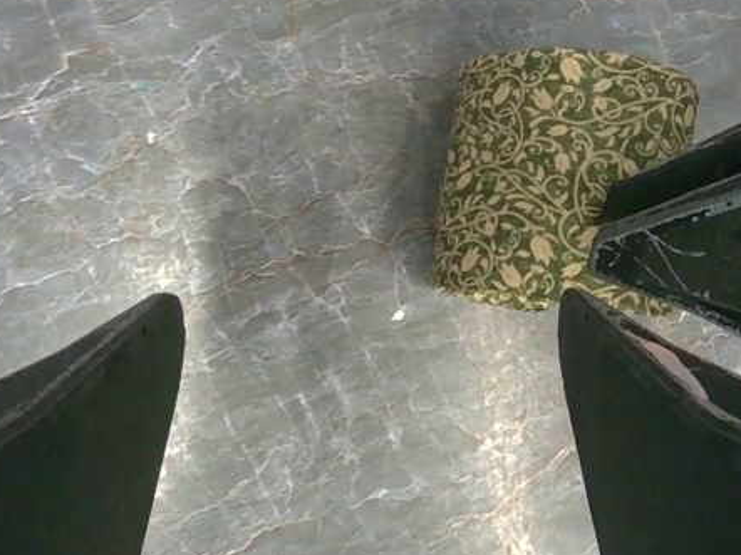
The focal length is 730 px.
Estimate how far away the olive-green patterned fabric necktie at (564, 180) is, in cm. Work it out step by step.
Real size ≈ 7.2 cm
Endpoints: (544, 307), (585, 50)
Size in pixels = √((585 − 544)² + (307 − 50)²) = 260 px
Distance = focal length × real size / size in pixels = 730 × 7.2 / 260 = 20.2 cm
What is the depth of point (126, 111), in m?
0.248
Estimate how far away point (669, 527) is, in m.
0.093
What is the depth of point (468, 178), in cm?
21.7
